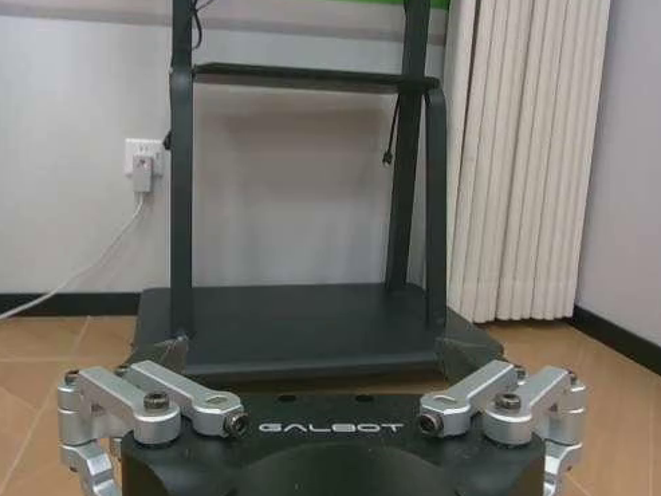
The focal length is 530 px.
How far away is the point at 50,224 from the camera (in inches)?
46.76

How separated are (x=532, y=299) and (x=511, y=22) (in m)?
0.670

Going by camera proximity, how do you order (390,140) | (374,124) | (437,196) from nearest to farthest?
(437,196) → (390,140) → (374,124)

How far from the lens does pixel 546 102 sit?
1.258 meters

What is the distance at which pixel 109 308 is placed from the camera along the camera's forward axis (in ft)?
4.141

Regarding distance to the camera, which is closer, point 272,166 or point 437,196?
point 437,196

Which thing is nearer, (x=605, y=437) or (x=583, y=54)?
(x=605, y=437)

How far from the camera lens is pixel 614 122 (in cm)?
129.0

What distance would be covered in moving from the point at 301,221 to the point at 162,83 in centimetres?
47.1

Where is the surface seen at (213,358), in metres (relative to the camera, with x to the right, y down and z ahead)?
(-0.205, 0.194, 0.913)

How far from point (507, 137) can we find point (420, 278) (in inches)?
16.37

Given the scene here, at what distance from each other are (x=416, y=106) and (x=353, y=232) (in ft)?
1.171

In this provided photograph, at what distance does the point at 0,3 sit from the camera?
3.453 feet

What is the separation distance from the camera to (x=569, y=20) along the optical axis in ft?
4.017

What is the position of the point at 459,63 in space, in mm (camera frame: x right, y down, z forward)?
(289, -418, 1197)

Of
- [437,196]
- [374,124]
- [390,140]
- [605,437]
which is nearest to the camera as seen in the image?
[605,437]

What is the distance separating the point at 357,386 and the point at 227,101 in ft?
2.328

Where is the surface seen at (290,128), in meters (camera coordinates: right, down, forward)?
(-0.100, -0.294, 1.273)

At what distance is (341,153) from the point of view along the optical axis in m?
1.321

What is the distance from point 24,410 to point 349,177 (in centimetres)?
87.2

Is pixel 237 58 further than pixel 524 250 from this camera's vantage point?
No

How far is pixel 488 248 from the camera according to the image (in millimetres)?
1304

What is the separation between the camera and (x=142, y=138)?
119.3cm
